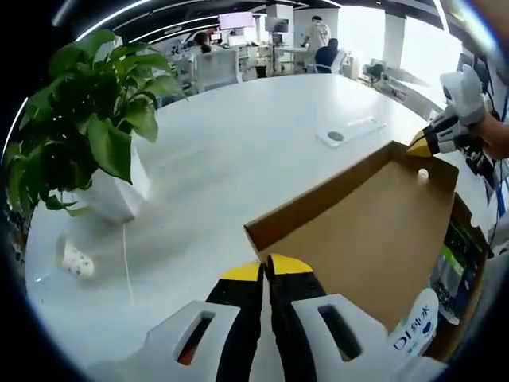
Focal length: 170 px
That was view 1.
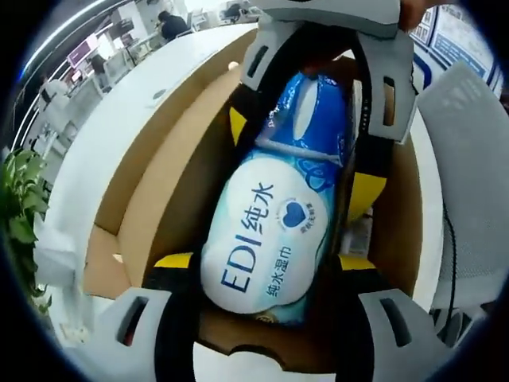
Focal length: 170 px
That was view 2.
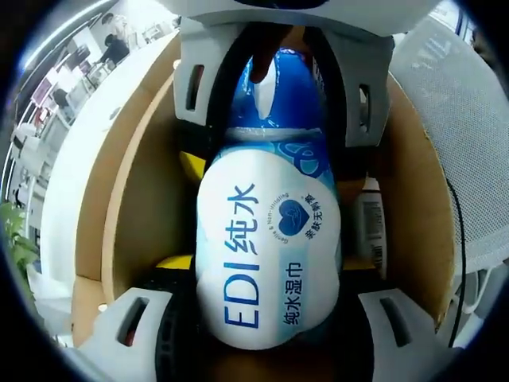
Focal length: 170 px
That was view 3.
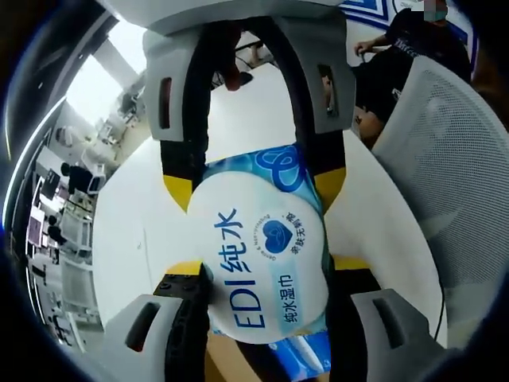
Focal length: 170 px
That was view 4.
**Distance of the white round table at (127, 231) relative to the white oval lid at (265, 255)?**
~55.5 centimeters

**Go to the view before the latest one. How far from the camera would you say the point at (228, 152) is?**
~10.1 centimeters

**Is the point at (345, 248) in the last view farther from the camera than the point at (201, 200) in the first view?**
No

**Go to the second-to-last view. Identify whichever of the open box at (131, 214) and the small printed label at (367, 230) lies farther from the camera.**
The small printed label

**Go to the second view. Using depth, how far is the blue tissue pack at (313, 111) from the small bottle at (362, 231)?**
~12.0 centimeters

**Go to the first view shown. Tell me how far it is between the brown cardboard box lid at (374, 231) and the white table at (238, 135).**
~33.6 centimeters

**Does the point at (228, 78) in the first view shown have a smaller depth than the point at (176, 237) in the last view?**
No

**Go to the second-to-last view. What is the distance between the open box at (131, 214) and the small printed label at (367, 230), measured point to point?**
~14.4 centimeters

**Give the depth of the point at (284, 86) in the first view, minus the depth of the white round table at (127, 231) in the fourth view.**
23.9 centimeters

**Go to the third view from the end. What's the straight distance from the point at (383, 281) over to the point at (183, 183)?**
~13.3 centimeters

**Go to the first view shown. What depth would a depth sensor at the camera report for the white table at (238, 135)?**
~38.4 centimeters

